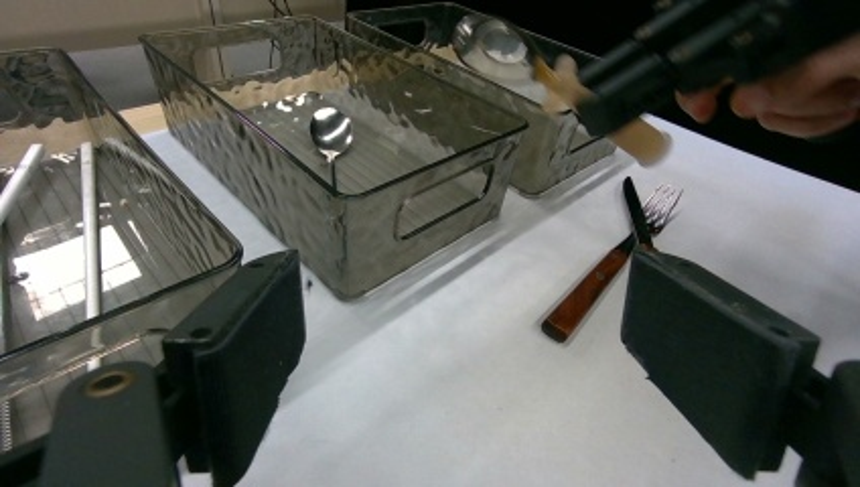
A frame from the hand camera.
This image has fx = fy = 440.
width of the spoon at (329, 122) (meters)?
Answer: about 0.033 m
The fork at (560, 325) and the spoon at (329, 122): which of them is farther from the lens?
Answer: the spoon
